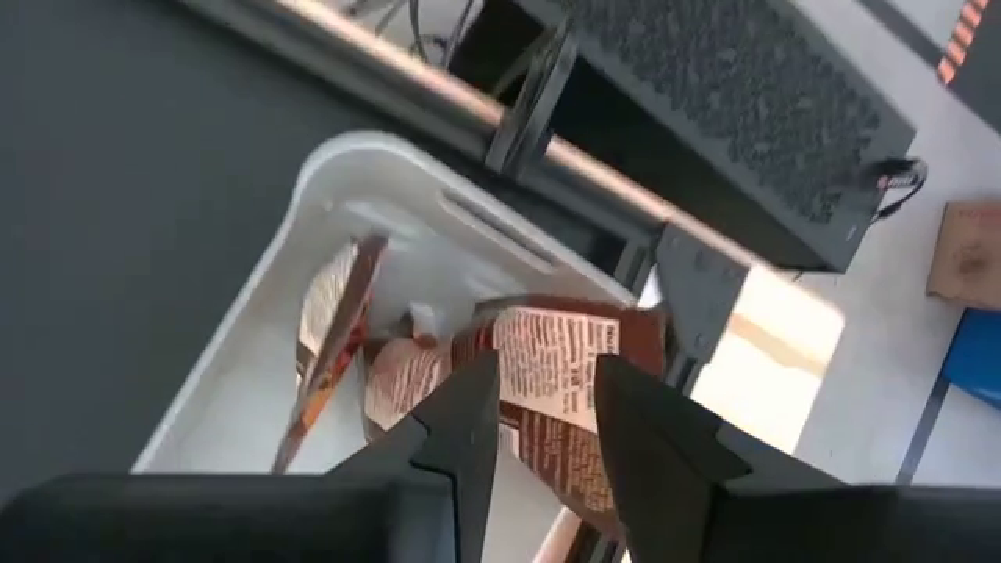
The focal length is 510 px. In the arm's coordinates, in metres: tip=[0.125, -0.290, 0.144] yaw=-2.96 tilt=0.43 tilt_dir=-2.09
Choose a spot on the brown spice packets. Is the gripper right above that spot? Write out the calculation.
Brown spice packets: at (540, 368)
Spot straight below the gripper: (437, 311)
Gap right in the image: about 0.025 m
Gap up in the image: about -0.015 m
Image right, in the arm's axes = (cos(yaw), sin(yaw)) = (cos(-2.96), sin(-2.96)) = (-0.984, -0.181)
Image up, in the arm's axes = (-sin(yaw), cos(yaw)) = (0.181, -0.984)
Move = gap right * image right + gap up * image up = 0.025 * (-0.984, -0.181) + (-0.015) * (0.181, -0.984) = (-0.027, 0.010) m
Goal = tip + move = (0.125, -0.290) + (-0.027, 0.010) = (0.098, -0.280) m
Length of the move = sqrt((-0.027)^2 + 0.010^2) = 0.029 m
Lined up (within 0.02 m)? 0.029 >= 0.02, so no
